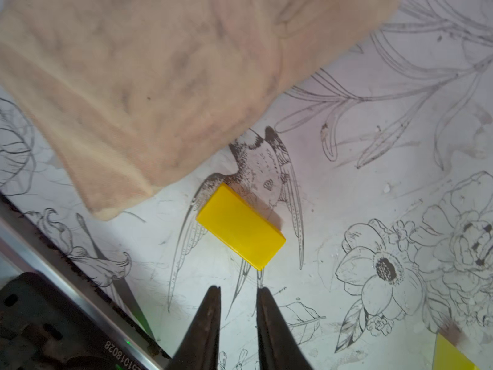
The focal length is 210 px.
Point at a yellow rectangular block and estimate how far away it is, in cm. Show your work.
Position in the image: (226, 216)
Opposite edges: (208, 200), (274, 254)
Apparent span = √((274 - 208)² + (254 - 200)²) = 85 px
Actual span ≈ 6.0 cm
Distance = focal length · actual span / apparent span = 210 · 6.0 / 85 = 14.8 cm
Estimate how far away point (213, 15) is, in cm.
12.7
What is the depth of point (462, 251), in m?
0.176
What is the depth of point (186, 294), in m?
0.166
